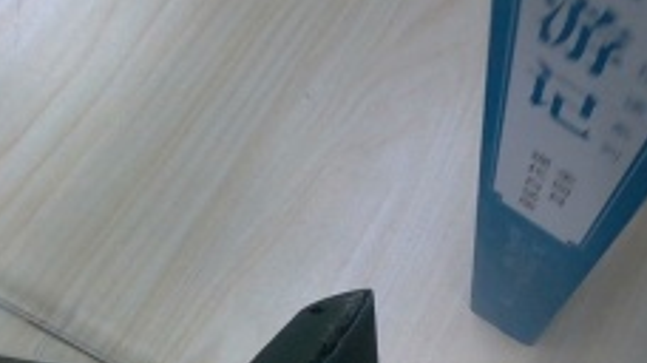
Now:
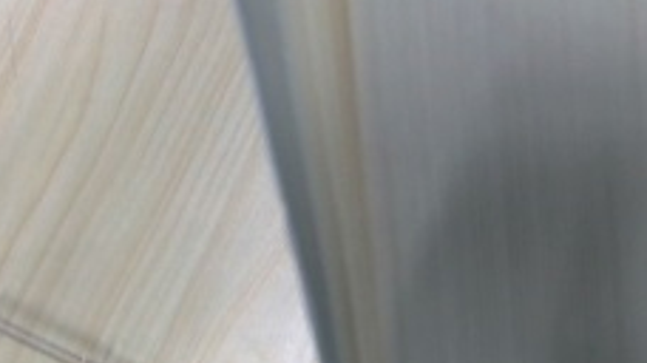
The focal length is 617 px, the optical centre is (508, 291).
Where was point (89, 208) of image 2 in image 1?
[76, 152]
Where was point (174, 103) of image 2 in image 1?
[193, 49]
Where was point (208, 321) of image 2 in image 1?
[200, 285]
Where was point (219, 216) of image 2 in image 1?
[229, 168]
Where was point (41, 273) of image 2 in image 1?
[2, 222]
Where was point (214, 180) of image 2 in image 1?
[228, 129]
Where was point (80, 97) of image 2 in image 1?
[87, 38]
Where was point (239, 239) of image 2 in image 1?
[250, 193]
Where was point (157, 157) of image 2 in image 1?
[165, 102]
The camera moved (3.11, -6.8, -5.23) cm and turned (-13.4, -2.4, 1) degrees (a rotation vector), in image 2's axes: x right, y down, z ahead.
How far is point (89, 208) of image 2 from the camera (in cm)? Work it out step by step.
Match in image 1: (76, 152)
Lens distortion: small
Corrected for the turn = (76, 152) rotated by (13.4, 2.4, -1) degrees = (76, 4)
Parallax in y = 4 − 208 = -204 px
Pixels from centre = 4 − 291 = -287 px
Depth = (focal length × move down − pixels from centre × move ahead) / parallax = (617 × (-6.8) − (-287) × (-5.23)) / (-204) = (-4195.6 − 1501.01) / (-204) = -5696.61 / (-204) = 27.9 cm
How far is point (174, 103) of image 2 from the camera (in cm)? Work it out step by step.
Match in image 1: (193, 49)
Lens distortion: small
Corrected for the turn = (193, 49) rotated by (13.4, 2.4, -1) degrees = (181, -124)
Parallax in y = -124 − 103 = -227 px
Pixels from centre = -124 − 291 = -415 px
Depth = (focal length × move down − pixels from centre × move ahead) / parallax = (617 × (-6.8) − (-415) × (-5.23)) / (-227) = (-4195.6 − 2170.45) / (-227) = -6366.05 / (-227) = 28.0 cm
